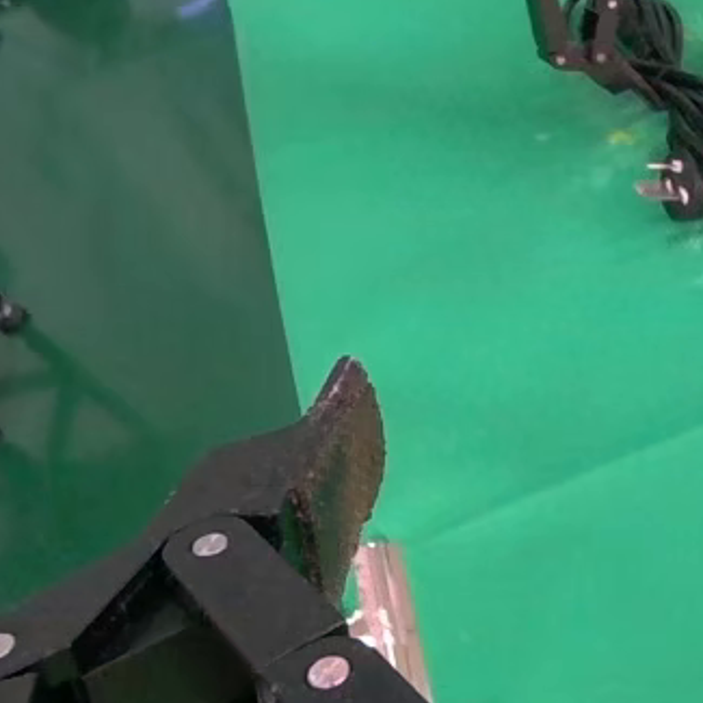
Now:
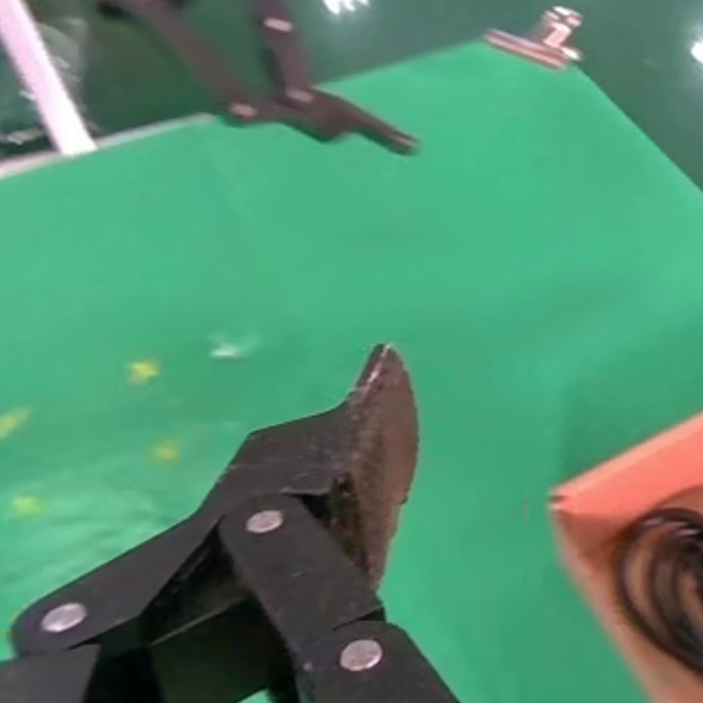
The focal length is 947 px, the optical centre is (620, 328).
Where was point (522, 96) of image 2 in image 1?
out of view
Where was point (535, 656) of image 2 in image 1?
out of view
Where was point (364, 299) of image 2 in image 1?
out of view
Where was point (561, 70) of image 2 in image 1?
out of view
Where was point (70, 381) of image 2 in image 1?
out of view
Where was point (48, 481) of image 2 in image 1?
hidden
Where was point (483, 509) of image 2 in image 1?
out of view
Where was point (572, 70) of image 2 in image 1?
out of view
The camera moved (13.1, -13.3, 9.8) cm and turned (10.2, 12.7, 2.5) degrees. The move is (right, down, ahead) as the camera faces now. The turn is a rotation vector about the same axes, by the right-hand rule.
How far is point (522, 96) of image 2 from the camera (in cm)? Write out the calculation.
In image 1: out of view, so can't triangulate
Depth by eye ≈ 70.5 cm
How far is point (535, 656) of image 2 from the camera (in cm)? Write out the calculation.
In image 1: out of view, so can't triangulate
Depth by eye ≈ 39.7 cm
